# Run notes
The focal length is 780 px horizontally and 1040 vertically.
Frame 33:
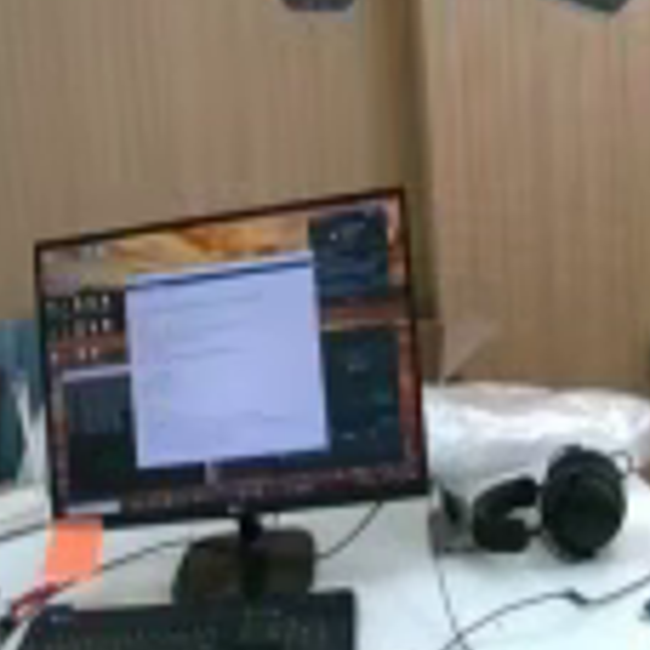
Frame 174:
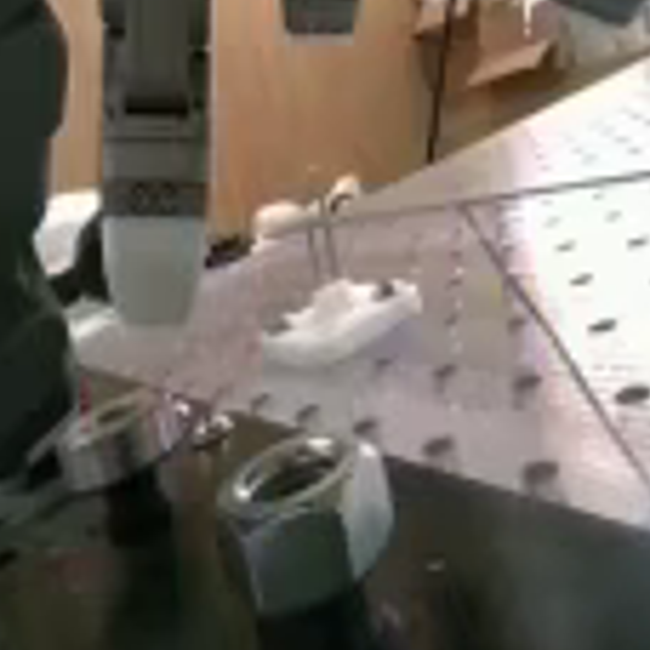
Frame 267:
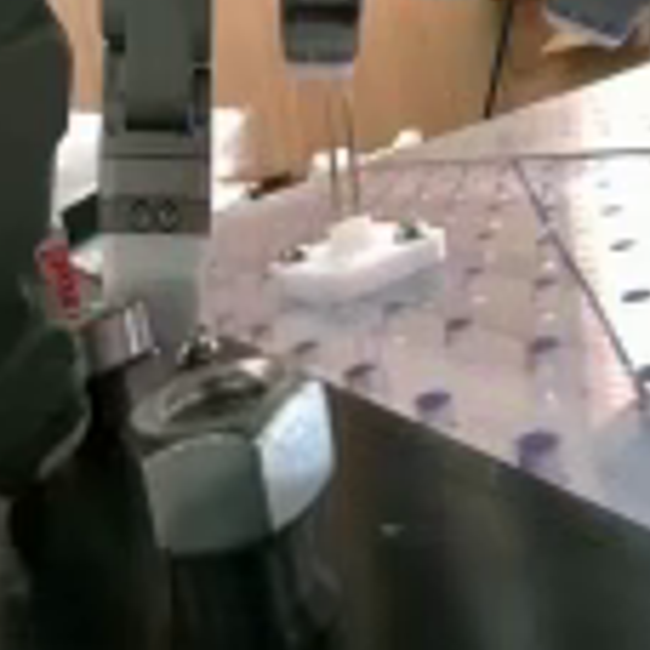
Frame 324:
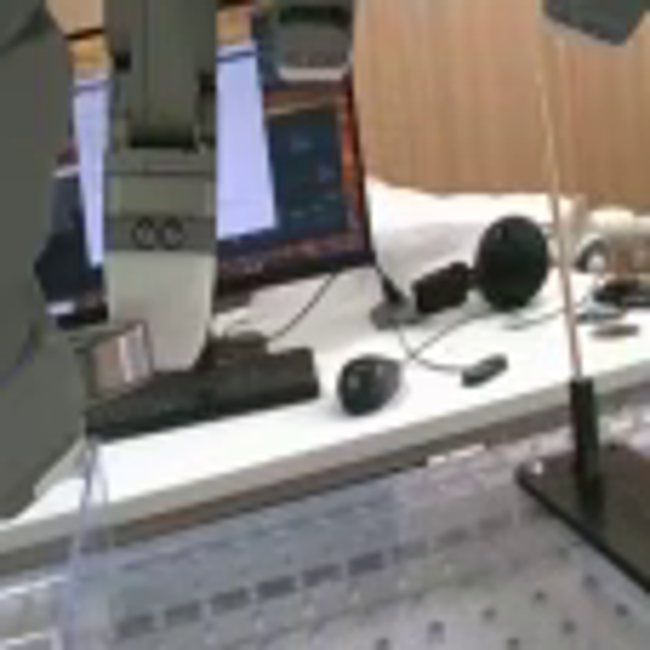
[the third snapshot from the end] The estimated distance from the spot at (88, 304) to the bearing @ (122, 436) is 0.92 m.
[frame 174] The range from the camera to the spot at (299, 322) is 0.24 m.
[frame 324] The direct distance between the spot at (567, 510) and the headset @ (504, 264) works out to 0.73 m.
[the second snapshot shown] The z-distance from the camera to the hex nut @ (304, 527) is 0.08 m.
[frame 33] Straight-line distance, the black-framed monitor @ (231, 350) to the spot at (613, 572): 0.54 m.
